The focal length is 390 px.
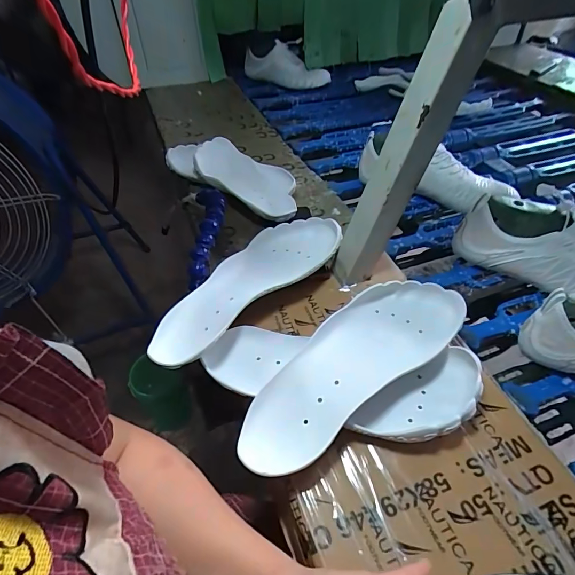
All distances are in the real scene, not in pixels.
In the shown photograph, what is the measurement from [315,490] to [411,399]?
132 mm

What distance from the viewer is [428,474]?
1.125ft

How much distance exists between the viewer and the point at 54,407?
6.57 inches

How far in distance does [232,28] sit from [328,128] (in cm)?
42.2

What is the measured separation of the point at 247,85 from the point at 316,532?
46.88 inches

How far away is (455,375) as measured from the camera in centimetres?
39.0

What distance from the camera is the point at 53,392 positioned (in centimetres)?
16.1

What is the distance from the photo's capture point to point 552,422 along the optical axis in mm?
742

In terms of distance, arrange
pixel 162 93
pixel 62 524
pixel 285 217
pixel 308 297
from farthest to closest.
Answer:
pixel 162 93, pixel 285 217, pixel 308 297, pixel 62 524

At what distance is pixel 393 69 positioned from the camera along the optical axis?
120.0cm

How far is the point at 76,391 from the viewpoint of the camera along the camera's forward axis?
16.8 cm

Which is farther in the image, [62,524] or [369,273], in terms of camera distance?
[369,273]

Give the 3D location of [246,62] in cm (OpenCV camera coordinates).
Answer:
(-12.2, -67.0, 115.5)

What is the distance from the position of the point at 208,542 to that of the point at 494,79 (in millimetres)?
1522

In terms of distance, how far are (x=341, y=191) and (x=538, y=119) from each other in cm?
69.6

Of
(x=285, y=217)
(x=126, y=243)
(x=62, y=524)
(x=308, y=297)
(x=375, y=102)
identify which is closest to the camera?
(x=62, y=524)

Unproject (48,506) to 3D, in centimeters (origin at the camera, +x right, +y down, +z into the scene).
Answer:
(-9.9, 9.1, 15.9)

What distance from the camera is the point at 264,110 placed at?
3.512 ft

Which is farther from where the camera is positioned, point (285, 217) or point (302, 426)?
point (285, 217)

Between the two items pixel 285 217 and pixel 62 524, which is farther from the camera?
pixel 285 217

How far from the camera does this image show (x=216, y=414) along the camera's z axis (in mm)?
590

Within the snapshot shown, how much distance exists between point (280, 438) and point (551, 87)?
1346mm

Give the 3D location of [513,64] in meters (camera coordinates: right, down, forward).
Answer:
(0.801, -0.789, 1.371)
